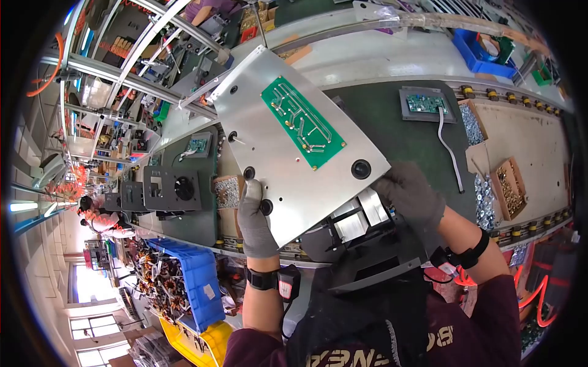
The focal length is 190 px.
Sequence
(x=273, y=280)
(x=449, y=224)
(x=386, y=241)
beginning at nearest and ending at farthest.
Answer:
(x=449, y=224) → (x=273, y=280) → (x=386, y=241)

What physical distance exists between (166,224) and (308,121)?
4.011ft

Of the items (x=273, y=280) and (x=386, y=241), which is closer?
(x=273, y=280)

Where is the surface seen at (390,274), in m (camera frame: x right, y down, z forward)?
(0.130, 0.123, 0.224)

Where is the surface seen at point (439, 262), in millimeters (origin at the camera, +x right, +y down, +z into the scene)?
(245, 130, 241)

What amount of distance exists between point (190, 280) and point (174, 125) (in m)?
1.01

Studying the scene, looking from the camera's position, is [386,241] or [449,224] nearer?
[449,224]

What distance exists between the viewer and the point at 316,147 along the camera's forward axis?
0.882 feet

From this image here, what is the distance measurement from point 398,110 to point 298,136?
1.425 ft

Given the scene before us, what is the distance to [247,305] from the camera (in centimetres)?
29.2

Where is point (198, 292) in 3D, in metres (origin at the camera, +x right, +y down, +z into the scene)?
(-0.456, 0.474, 0.663)

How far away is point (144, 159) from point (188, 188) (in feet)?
3.12

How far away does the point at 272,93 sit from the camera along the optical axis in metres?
0.33

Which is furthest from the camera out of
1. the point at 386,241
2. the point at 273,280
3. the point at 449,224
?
the point at 386,241

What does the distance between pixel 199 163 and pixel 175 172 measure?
18.5 centimetres

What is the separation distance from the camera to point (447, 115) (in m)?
0.44

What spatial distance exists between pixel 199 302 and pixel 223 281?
21.37 inches

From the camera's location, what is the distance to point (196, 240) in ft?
2.82

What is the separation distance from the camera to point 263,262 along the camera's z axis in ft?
0.97

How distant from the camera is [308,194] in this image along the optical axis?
0.80 meters

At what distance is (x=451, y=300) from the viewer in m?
0.41

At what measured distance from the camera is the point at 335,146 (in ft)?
0.83
